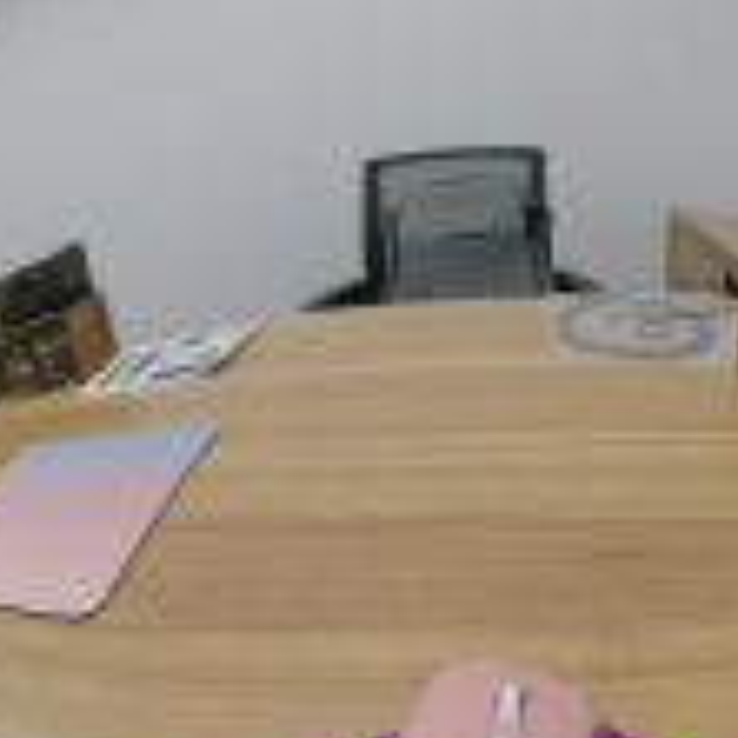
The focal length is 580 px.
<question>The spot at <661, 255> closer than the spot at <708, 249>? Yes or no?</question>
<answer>no</answer>
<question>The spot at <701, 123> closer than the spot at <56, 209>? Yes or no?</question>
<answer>yes</answer>
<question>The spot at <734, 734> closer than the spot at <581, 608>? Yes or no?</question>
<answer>yes</answer>
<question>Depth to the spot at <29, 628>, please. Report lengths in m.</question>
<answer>0.287m</answer>
